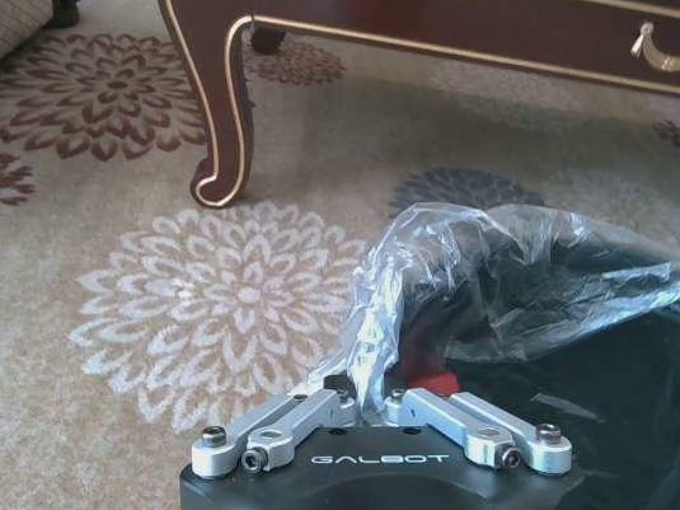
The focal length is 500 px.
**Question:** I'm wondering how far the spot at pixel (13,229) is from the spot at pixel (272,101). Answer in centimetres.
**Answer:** 61.2 centimetres

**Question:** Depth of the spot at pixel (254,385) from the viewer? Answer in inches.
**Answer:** 23.4 inches

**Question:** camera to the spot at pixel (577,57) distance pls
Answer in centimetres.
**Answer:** 66.2 centimetres

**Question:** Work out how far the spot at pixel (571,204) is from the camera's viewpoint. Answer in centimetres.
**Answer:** 101.5 centimetres

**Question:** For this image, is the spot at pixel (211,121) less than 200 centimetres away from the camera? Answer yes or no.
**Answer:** yes

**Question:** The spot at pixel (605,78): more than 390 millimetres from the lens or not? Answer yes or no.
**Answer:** yes

